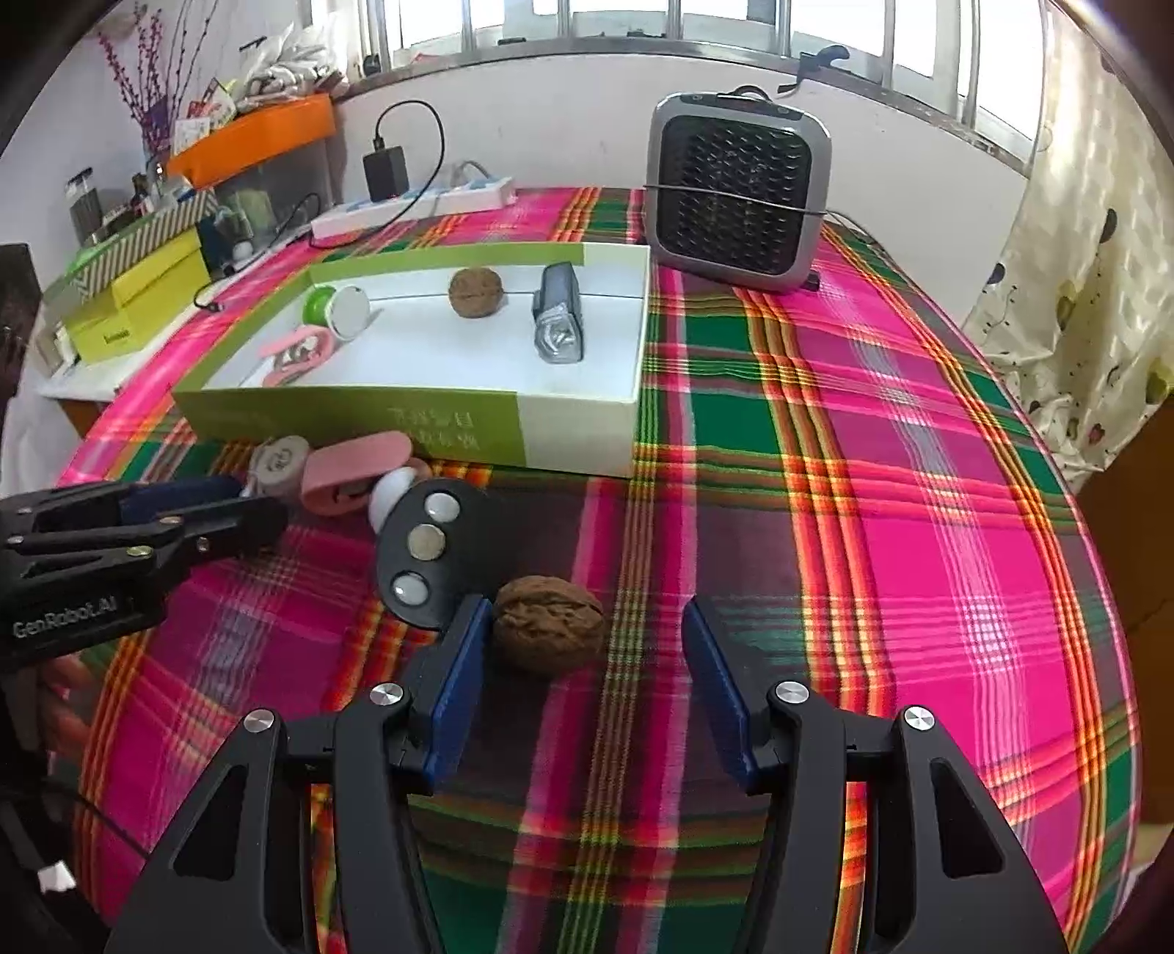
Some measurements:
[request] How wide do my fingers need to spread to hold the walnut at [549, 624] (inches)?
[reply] Just about 1.1 inches.
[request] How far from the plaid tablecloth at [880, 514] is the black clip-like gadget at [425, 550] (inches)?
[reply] Estimated: 6.4 inches.
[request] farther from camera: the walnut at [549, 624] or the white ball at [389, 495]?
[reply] I'd go with the white ball.
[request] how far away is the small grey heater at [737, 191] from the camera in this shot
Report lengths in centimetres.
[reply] The small grey heater at [737, 191] sits about 21.6 centimetres away.
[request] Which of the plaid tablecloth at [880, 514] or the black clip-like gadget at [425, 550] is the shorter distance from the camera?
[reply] The black clip-like gadget is nearer.
